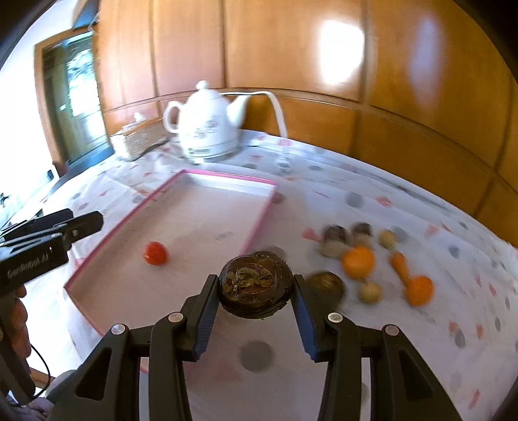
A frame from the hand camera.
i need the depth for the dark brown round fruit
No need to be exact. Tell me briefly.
Maybe 4 in.
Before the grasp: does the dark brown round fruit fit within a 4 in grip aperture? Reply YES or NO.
YES
